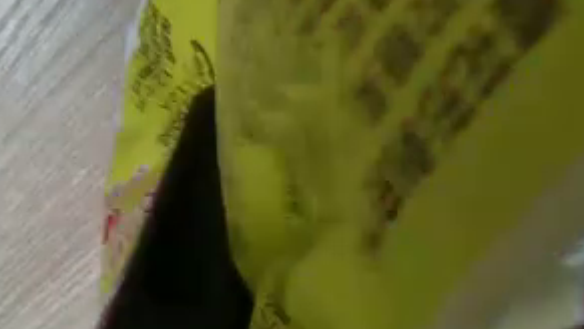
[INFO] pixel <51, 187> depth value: 20 cm.
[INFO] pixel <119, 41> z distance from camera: 18 cm.
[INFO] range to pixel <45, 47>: 19 cm.
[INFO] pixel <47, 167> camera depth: 20 cm.
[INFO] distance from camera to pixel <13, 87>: 19 cm.
